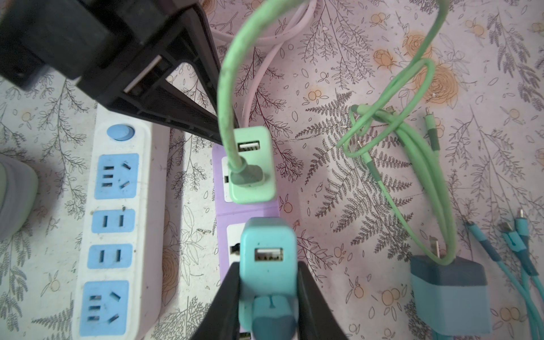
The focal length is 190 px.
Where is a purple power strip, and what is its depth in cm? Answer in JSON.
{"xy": [247, 210], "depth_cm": 14.5}
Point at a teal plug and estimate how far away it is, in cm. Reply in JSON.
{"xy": [268, 255], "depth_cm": 8.3}
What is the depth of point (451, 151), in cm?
18.1
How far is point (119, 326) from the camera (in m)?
0.136
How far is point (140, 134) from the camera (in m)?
0.159
